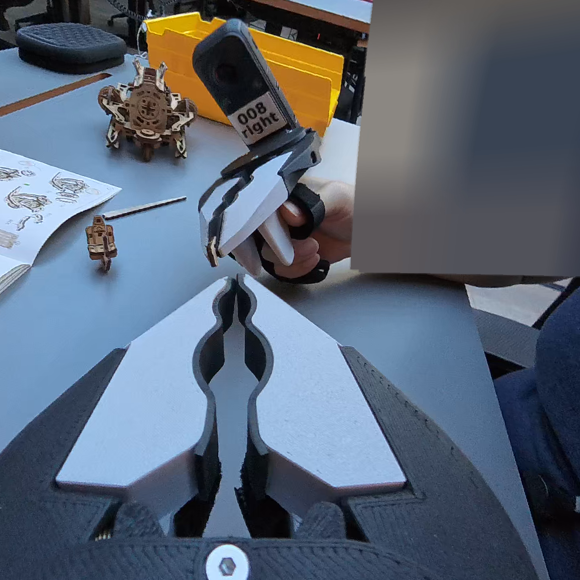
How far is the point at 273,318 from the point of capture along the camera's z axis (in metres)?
0.108

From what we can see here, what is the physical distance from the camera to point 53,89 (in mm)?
522

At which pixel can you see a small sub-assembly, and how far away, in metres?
(100, 241), 0.281 metres

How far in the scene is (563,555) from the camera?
23.8cm

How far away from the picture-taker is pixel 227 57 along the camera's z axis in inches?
10.36

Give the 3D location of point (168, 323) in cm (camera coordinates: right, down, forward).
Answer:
(-3.6, 1.0, 10.1)

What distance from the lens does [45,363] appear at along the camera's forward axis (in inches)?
8.21

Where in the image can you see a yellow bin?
(278, 70)

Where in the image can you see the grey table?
(370,348)

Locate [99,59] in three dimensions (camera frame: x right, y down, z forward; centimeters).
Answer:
(-33.2, -39.3, 61.4)

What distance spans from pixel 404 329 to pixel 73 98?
21.77 inches

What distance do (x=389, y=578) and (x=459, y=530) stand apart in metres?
0.017

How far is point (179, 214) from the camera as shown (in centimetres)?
37.4

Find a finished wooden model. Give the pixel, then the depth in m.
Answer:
[149, 115], 0.419 m

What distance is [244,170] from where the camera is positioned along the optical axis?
0.913 feet

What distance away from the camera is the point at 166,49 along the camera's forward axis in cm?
53.6

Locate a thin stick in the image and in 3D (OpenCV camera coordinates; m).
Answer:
(144, 207), at (-0.150, -0.083, 0.359)
